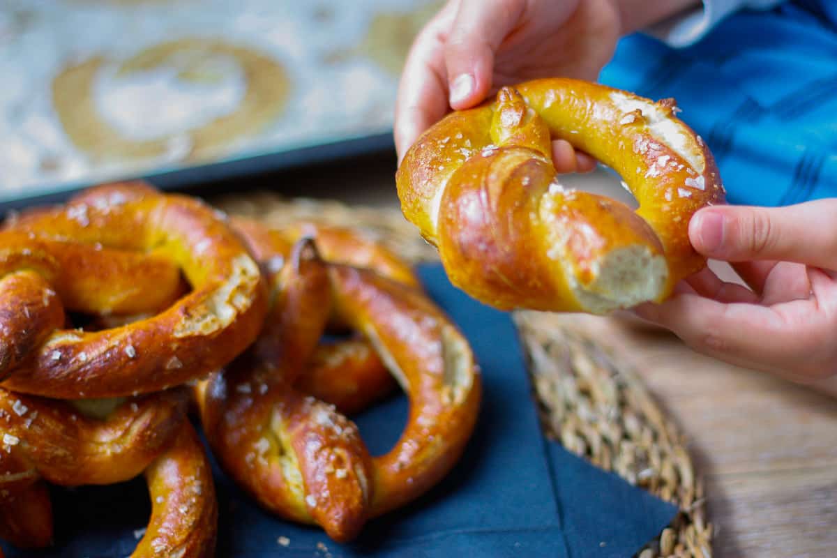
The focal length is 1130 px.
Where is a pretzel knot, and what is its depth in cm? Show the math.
Pixel: (554, 222)
Edge pixels: (398, 192), (720, 201)
Apparent size = √((720 - 398)² + (201 - 192)²) = 322 px
Actual size ≈ 10.5 cm
Depth = focal length · actual size / apparent size = 1130 · 10.5 / 322 = 36.8 cm
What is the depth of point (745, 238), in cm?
36.6
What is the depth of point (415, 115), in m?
0.464
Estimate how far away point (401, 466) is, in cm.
44.5
